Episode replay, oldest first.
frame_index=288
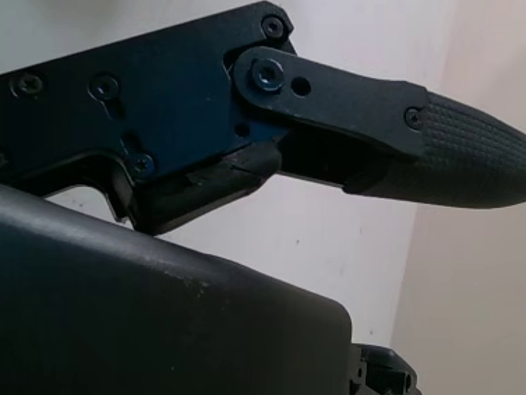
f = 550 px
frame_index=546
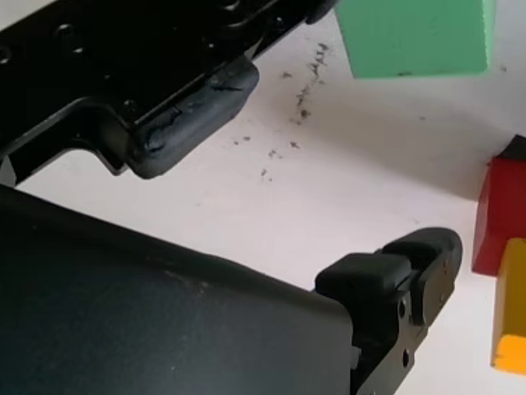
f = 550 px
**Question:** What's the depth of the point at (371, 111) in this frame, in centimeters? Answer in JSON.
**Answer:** {"answer_cm": 28.5}

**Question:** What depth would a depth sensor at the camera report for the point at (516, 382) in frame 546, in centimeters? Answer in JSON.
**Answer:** {"answer_cm": 48.7}

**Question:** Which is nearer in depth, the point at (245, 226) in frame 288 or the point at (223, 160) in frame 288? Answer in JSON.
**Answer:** {"answer": "point at (223, 160) in frame 288"}

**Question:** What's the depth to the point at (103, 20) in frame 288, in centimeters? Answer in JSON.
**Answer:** {"answer_cm": 22.5}

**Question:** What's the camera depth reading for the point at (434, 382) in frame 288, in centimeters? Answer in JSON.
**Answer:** {"answer_cm": 53.9}

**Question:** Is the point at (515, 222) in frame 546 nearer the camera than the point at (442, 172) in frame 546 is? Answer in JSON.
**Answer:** {"answer": true}

